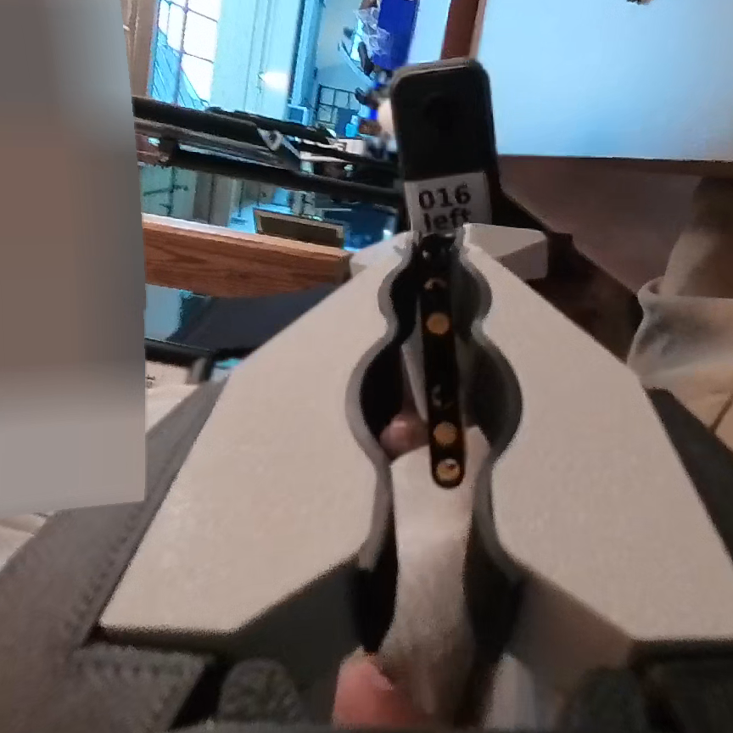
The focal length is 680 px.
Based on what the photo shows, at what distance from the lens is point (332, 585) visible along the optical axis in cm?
7.1

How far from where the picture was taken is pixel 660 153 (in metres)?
0.209

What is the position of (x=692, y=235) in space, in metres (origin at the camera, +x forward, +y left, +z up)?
(0.294, -0.149, 0.060)

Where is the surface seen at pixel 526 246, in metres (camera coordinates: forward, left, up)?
(0.196, -0.048, 0.036)

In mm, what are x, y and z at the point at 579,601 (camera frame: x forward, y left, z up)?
(67, -21, -23)

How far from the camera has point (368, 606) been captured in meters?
0.075

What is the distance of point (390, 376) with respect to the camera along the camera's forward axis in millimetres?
107

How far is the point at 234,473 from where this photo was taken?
84mm

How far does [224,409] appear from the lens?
0.093m

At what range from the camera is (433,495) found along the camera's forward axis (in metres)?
0.302

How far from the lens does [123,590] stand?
0.237 ft

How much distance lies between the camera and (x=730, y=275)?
253 millimetres
